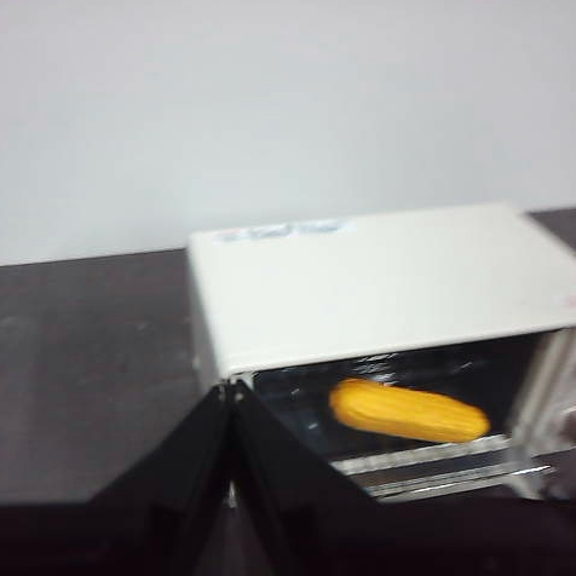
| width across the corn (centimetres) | 4.2 |
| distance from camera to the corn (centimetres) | 47.7 |
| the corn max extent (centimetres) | 14.4 |
